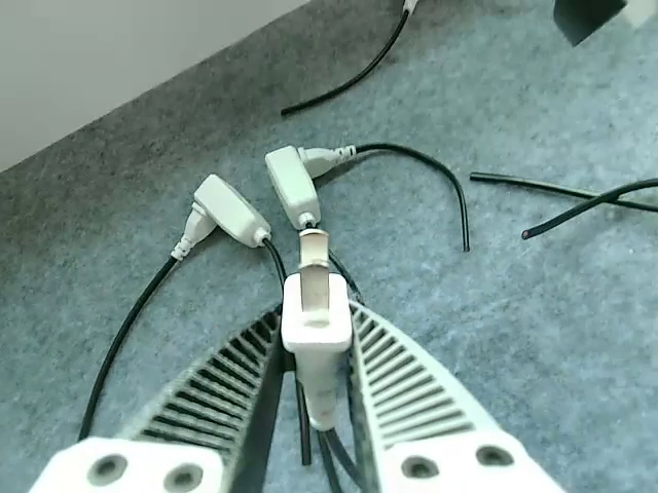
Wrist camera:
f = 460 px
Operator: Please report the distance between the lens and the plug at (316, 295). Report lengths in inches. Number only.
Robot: 4.4
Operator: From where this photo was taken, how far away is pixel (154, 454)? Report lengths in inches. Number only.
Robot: 2.9
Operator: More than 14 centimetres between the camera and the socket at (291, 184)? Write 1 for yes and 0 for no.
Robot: 1
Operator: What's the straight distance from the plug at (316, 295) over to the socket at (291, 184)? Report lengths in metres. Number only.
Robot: 0.179
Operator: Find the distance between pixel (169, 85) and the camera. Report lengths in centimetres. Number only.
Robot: 38.0
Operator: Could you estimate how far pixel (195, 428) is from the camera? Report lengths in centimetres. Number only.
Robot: 8.5
